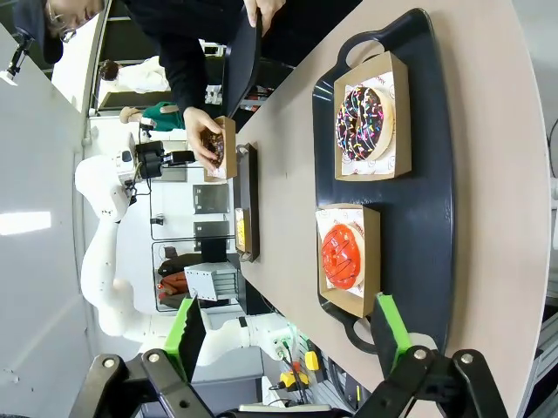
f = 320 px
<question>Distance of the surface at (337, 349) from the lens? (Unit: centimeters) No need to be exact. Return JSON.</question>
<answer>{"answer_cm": 53}</answer>
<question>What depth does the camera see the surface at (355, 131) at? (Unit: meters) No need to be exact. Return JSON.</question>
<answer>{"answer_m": 0.37}</answer>
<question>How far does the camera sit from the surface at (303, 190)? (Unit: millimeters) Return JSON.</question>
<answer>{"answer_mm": 642}</answer>
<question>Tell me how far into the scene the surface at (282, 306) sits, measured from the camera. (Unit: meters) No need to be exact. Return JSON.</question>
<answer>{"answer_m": 0.80}</answer>
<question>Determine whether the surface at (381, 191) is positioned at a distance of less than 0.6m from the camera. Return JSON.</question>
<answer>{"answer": true}</answer>
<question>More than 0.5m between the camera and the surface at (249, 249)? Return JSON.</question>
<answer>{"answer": true}</answer>
